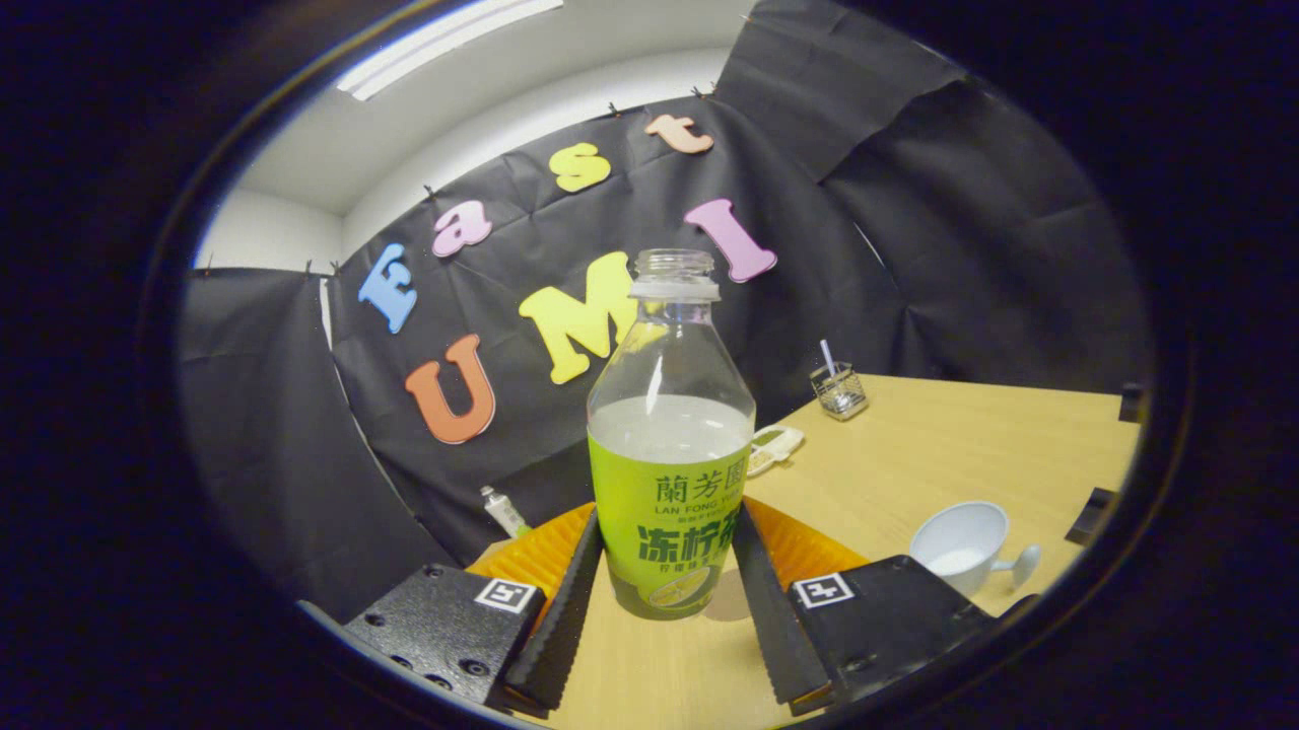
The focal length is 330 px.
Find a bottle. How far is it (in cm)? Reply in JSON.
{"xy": [670, 404], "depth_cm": 10.2}
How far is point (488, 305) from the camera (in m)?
0.833
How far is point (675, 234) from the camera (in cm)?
82.8
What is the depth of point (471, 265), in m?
0.837
